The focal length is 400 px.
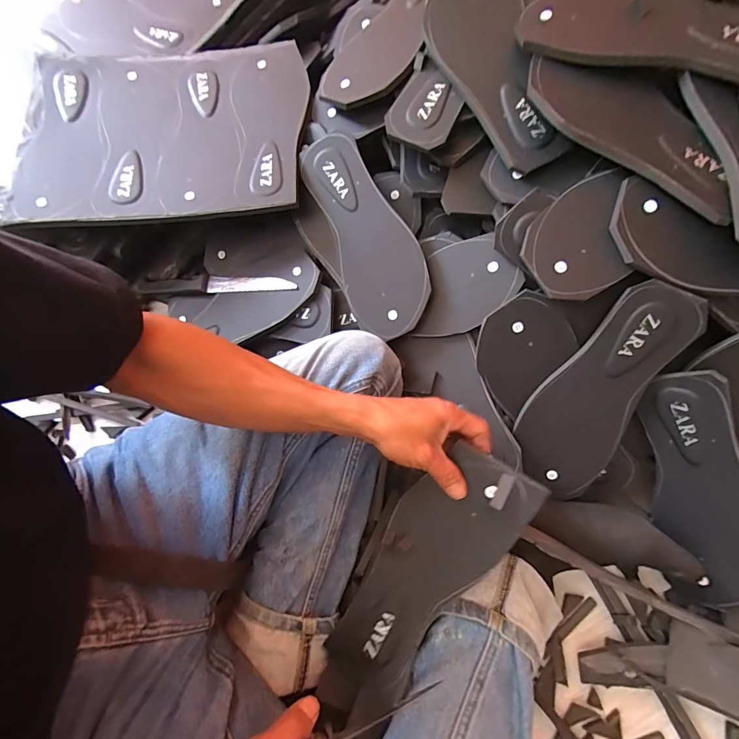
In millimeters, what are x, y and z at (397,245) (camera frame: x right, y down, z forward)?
(33, -144, 467)

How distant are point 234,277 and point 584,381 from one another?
17.57 inches

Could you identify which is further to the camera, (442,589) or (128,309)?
(442,589)

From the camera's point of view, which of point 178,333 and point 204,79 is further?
point 204,79

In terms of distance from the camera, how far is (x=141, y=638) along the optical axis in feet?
1.11

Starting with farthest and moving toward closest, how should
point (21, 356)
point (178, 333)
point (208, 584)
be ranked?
point (208, 584)
point (178, 333)
point (21, 356)

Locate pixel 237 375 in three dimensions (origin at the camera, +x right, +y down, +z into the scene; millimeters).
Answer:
(-113, 5, 346)

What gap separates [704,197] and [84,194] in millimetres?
657

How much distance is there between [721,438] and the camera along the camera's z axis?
1.270 feet

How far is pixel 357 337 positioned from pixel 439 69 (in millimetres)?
312

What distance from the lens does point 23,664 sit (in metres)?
0.32

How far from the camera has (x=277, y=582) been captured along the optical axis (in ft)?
1.38

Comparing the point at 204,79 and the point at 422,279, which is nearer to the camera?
the point at 422,279

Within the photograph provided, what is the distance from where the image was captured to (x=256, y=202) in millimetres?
478

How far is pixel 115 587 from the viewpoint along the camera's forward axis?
339 millimetres

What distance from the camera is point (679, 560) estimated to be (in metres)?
0.40

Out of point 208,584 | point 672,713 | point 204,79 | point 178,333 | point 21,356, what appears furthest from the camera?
point 204,79

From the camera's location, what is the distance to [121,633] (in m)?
0.33

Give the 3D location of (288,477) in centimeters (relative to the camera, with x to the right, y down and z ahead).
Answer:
(-8.7, 11.6, 43.4)

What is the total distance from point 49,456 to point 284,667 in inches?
11.55

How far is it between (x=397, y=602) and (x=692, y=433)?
33.4 cm

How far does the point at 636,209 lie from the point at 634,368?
15.3cm

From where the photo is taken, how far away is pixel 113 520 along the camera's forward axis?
37.8 centimetres
